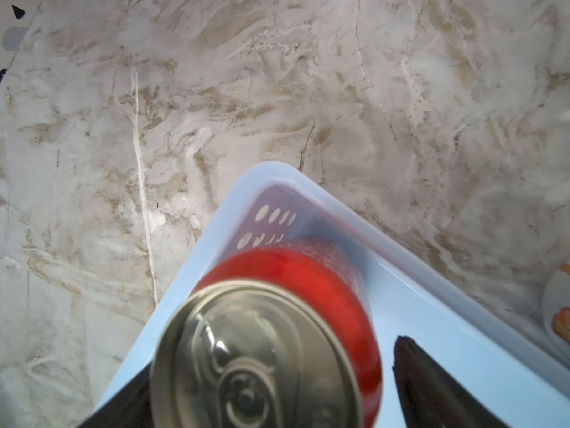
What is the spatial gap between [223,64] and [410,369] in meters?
0.22

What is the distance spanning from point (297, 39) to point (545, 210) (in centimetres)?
19.2

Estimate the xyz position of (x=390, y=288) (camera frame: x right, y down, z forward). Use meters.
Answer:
(0.068, 0.044, 0.152)

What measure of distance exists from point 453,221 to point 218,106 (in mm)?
188

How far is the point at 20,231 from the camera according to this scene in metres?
0.26

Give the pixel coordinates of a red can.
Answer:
(290, 296)

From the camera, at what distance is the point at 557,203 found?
13.2cm

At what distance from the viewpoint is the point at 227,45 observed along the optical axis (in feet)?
0.65

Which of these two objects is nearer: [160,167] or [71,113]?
[160,167]

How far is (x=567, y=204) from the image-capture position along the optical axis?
131 mm

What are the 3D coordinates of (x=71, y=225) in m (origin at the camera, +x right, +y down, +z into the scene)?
(-0.204, 0.010, 0.239)

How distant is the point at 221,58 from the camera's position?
19.9 centimetres

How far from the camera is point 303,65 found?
179mm

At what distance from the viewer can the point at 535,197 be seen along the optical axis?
0.444ft

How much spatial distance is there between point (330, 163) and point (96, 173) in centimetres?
21.8

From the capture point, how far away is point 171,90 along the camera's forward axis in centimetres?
21.2

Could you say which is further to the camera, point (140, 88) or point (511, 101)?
point (140, 88)

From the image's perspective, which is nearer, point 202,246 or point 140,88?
point 202,246
